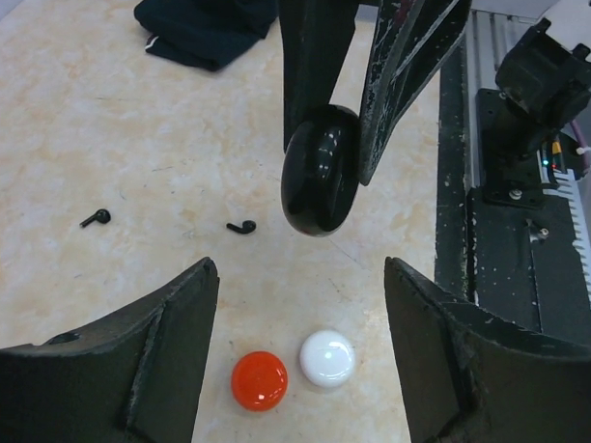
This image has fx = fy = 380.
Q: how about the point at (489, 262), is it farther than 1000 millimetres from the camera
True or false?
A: False
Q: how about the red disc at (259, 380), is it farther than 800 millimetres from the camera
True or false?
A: False
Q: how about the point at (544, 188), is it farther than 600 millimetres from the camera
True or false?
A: False
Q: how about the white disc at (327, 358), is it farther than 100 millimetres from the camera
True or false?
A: True
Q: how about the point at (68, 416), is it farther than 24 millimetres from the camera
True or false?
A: True
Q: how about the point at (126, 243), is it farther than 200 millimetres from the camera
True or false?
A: True
